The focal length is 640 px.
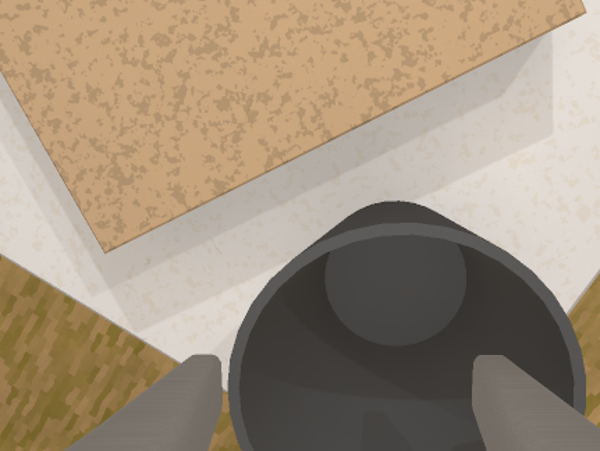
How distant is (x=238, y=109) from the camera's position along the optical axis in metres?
0.21

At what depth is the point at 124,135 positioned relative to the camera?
21.9 centimetres

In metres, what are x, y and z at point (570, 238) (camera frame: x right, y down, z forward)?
(0.107, 0.005, 0.250)

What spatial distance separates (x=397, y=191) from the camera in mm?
255

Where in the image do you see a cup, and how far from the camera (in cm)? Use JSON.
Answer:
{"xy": [390, 377], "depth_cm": 24.3}

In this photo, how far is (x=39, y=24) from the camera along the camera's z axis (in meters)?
0.21

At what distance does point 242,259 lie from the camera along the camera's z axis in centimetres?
26.9

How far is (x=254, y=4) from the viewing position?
205mm

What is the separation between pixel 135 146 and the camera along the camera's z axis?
0.721ft

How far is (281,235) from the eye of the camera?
0.868 ft
